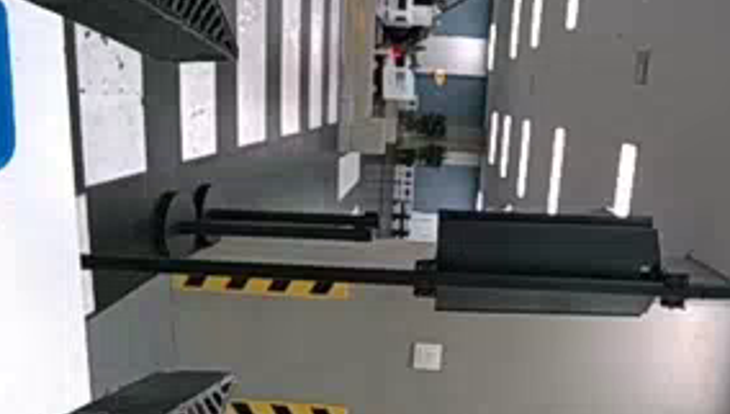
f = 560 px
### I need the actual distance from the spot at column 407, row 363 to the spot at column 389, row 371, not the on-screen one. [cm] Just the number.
8.7

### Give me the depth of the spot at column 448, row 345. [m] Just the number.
2.394

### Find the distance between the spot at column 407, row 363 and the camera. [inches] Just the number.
95.7

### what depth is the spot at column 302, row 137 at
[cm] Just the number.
449.3

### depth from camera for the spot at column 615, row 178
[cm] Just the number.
420.2

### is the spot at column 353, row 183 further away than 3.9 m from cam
Yes.

